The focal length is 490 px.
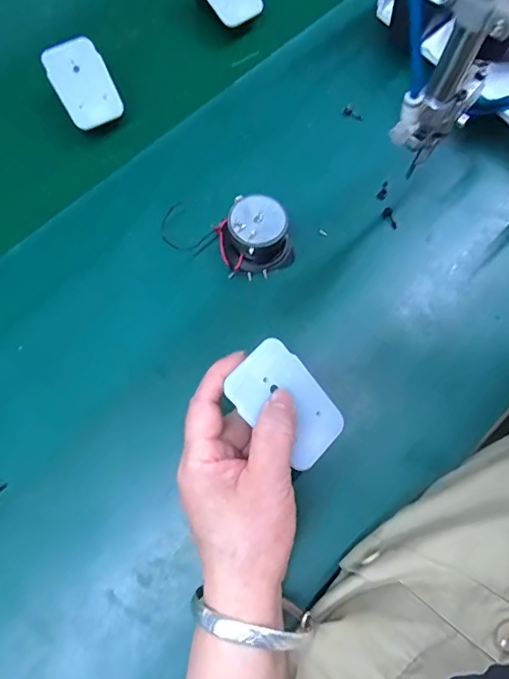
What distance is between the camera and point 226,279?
38.0 cm

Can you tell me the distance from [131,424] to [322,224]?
0.215 meters

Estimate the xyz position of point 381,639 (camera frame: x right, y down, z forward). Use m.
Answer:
(0.059, 0.139, 0.229)

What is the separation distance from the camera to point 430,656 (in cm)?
21.3

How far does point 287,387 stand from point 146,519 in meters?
0.141

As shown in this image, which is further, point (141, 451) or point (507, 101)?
point (507, 101)

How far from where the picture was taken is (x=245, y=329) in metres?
0.374

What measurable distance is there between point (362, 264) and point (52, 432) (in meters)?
0.262

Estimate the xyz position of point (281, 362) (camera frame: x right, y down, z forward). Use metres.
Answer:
(0.015, 0.013, 0.279)

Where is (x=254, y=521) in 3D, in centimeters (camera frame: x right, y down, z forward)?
(0.0, 8.9, 24.1)

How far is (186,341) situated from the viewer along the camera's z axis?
1.208 ft

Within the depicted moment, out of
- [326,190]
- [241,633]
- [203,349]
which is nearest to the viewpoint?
[241,633]

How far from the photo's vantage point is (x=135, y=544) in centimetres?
32.6

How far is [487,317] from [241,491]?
0.243 m

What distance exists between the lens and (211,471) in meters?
0.256

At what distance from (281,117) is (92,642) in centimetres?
42.2

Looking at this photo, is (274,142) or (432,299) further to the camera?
(274,142)

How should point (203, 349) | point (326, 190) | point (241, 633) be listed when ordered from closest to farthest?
point (241, 633)
point (203, 349)
point (326, 190)

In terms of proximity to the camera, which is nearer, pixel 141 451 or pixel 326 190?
pixel 141 451

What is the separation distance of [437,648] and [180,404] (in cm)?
21.5

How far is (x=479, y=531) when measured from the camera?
245 millimetres

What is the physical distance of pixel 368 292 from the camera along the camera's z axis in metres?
0.385

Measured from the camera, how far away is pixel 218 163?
0.421 metres
